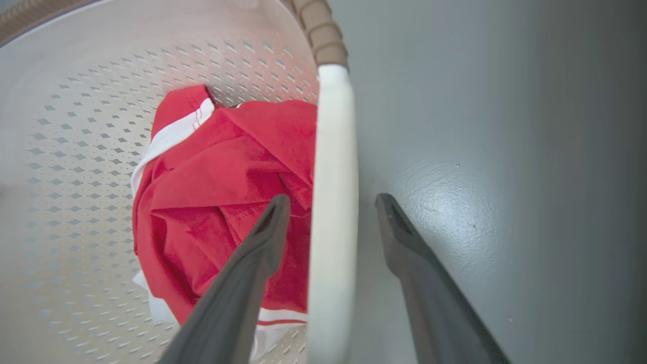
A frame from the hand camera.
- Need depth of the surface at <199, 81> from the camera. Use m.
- Its depth is about 0.184 m.
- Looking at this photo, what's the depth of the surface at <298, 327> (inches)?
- 6.8 in.
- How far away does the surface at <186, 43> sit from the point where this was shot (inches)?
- About 6.0 in from the camera.
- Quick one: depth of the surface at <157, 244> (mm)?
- It's about 158 mm away.
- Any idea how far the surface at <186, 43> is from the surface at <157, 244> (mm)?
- roughly 129 mm
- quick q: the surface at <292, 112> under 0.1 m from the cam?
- No.
